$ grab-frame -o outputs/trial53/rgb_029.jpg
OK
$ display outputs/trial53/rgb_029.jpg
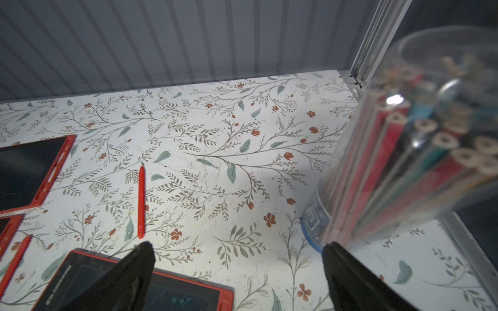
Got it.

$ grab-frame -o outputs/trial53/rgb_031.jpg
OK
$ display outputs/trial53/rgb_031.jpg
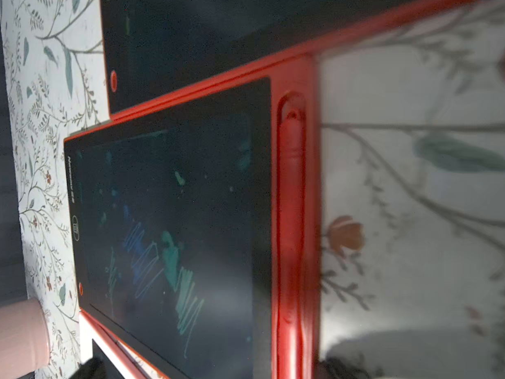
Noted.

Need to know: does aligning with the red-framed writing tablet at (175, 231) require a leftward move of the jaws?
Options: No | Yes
Yes
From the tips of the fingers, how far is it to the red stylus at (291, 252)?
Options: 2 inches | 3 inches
2 inches
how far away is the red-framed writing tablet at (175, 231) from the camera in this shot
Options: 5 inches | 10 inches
5 inches
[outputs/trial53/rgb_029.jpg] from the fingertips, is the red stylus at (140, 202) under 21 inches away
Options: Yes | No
Yes
